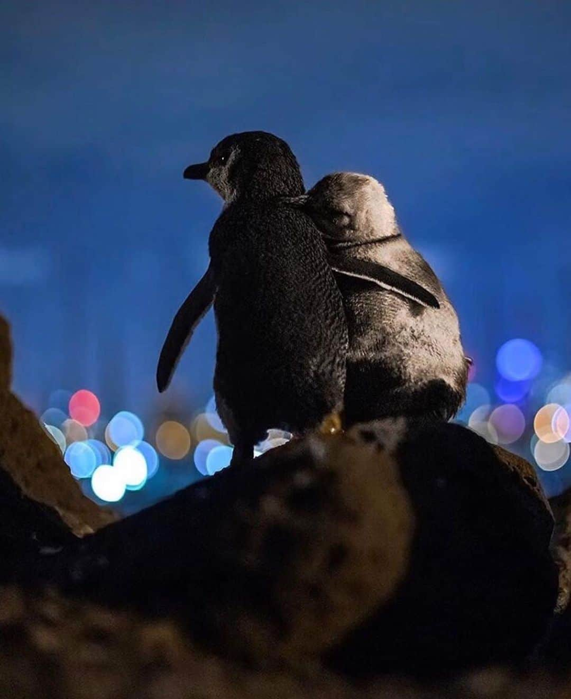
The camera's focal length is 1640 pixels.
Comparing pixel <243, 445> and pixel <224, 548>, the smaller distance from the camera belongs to pixel <224, 548>.
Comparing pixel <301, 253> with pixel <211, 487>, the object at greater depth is pixel <301, 253>.
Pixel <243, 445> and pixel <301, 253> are 0.7 ft apart.
